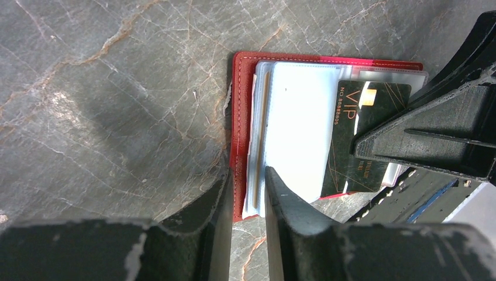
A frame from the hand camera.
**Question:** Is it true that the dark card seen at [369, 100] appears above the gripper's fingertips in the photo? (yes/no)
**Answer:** yes

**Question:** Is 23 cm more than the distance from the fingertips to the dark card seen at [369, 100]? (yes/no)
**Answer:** yes

